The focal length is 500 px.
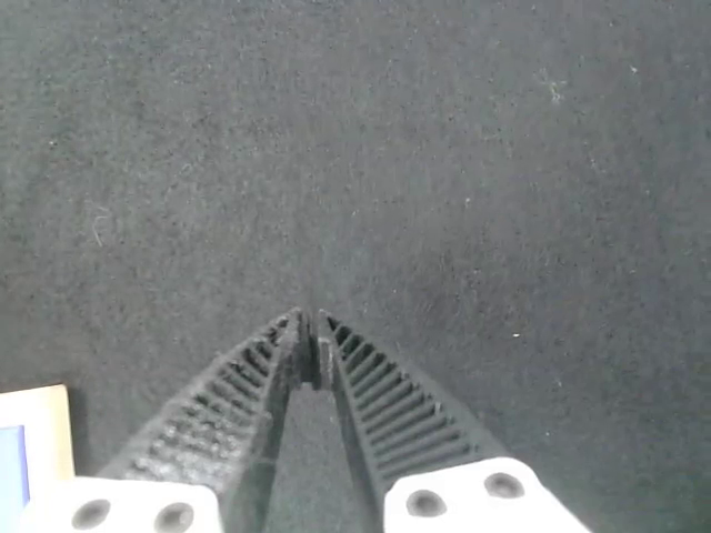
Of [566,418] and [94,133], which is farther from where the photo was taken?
[94,133]

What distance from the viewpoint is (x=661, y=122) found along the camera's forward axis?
6.58 inches

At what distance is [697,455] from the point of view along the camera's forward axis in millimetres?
153

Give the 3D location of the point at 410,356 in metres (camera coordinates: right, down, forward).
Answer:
(0.020, 0.032, 0.163)

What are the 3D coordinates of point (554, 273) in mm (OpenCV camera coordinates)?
(67, 5, 164)

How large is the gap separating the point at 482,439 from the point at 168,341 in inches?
4.59

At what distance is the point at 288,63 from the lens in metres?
0.179

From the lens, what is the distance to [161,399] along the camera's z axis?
166 millimetres

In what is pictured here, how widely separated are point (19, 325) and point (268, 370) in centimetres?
11.6

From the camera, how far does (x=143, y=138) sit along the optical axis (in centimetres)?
17.9

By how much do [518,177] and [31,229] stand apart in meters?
0.168

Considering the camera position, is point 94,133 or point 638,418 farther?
point 94,133

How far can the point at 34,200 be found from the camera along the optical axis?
0.586 feet

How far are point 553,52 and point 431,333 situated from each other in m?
0.104

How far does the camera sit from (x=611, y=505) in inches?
6.05

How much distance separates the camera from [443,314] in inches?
6.47

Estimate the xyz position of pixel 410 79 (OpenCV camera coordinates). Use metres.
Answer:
(0.021, -0.062, 0.175)

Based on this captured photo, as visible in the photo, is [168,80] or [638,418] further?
[168,80]

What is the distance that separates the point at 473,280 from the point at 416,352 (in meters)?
0.030

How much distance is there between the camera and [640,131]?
0.549 ft
